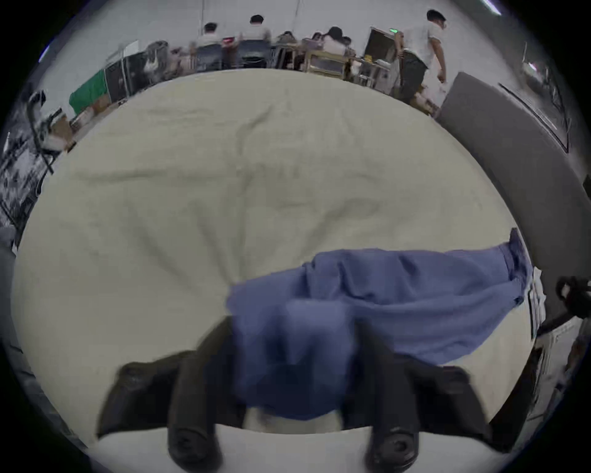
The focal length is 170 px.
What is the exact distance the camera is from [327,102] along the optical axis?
39.3 centimetres

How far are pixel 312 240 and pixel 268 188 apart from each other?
0.252ft

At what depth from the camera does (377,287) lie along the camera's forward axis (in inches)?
4.30

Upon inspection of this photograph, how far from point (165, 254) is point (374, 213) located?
226 mm

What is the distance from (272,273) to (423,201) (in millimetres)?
254

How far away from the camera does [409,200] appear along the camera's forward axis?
0.723 ft

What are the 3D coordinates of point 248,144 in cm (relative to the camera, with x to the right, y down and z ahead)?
(-6.9, -13.6, 22.7)

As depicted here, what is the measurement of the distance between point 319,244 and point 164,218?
16.2 cm

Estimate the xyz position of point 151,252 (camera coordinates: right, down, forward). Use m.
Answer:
(-0.138, 0.015, 0.130)

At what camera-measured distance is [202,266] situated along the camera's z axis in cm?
13.5

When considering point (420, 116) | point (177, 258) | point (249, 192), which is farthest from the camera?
point (420, 116)

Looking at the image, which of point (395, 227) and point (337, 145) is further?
point (337, 145)

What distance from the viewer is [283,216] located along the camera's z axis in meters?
0.171

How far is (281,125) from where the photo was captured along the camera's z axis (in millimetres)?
270

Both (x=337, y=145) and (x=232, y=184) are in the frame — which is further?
(x=337, y=145)

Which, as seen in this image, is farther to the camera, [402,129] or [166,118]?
[402,129]

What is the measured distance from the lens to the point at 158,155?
7.75 inches

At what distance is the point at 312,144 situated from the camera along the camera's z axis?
247 mm

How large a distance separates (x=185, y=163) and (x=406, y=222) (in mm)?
302

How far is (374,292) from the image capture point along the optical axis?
10.7cm

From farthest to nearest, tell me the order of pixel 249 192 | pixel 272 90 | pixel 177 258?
pixel 272 90 > pixel 249 192 > pixel 177 258

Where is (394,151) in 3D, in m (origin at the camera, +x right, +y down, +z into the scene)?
(0.203, -0.177, 0.296)

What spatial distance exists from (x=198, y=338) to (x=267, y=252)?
93 millimetres
